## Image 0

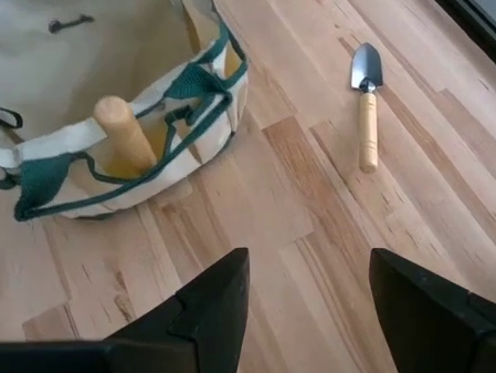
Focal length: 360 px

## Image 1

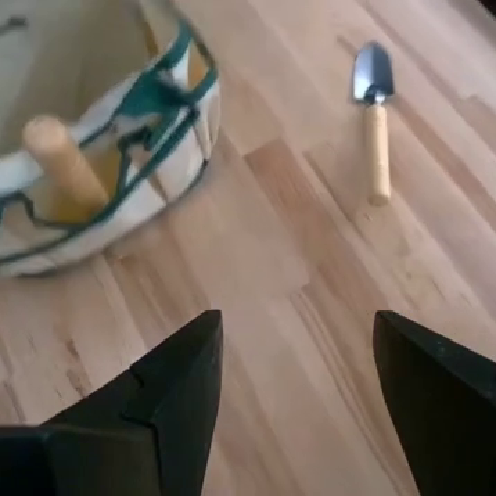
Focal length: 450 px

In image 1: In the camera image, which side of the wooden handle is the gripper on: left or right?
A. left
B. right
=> A. left
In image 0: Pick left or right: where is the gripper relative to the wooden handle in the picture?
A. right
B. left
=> A. right
